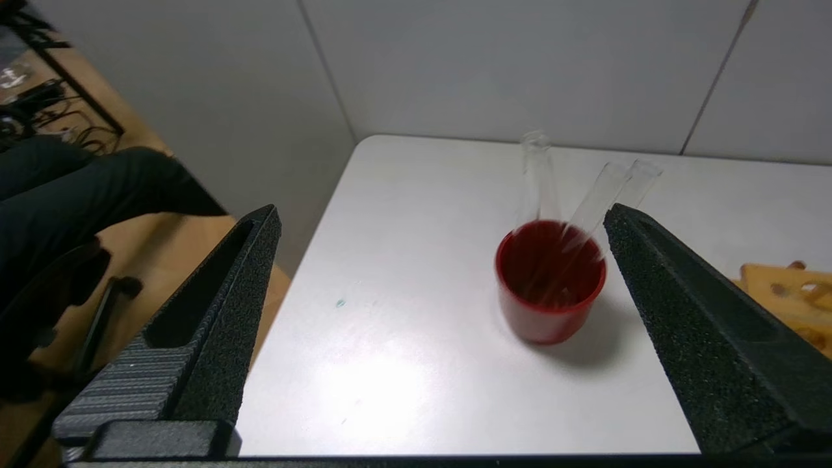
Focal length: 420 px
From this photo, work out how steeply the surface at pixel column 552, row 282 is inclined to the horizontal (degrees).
63°
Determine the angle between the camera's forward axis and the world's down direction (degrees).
35°
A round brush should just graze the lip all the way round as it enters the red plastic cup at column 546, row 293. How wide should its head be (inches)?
3 inches
